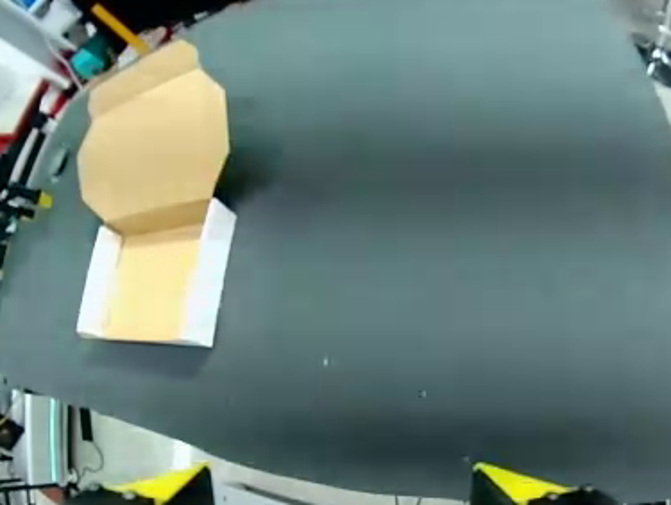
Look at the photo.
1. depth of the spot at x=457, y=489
9.2 in.
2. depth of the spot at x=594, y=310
9.6 in.
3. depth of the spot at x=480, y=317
10.8 in.
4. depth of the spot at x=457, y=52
15.0 in.
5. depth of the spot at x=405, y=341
11.4 in.
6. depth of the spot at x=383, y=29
17.1 in.
